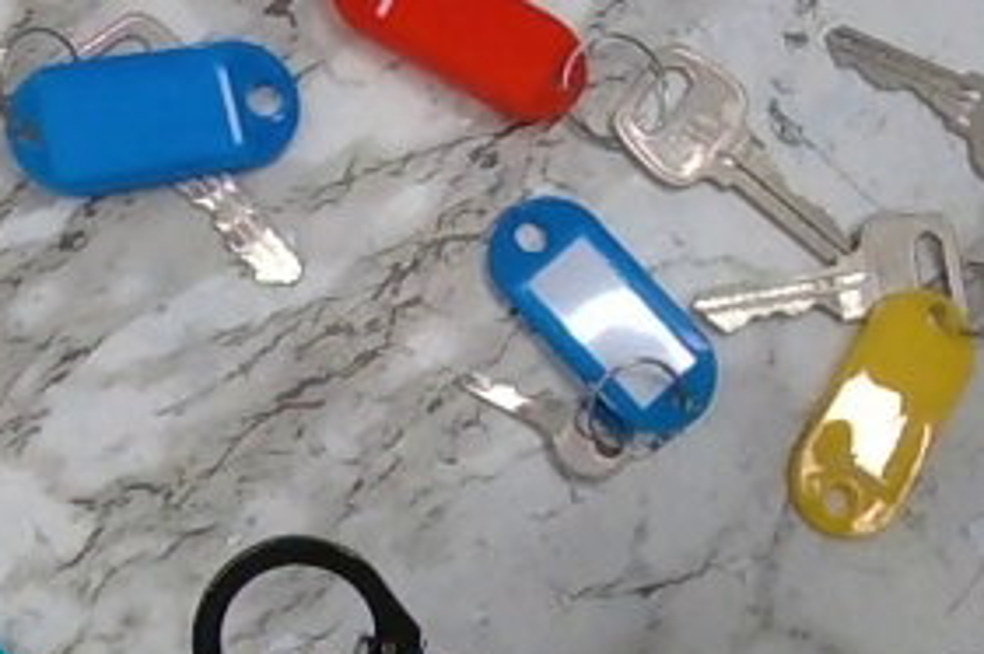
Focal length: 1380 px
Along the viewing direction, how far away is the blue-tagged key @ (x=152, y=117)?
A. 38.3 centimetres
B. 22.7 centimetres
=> B
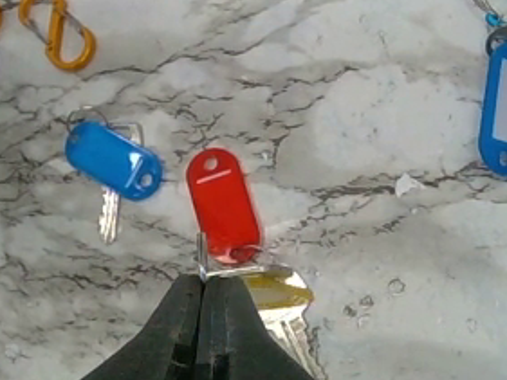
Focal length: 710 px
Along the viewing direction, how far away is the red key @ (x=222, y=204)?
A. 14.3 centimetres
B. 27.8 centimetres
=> B
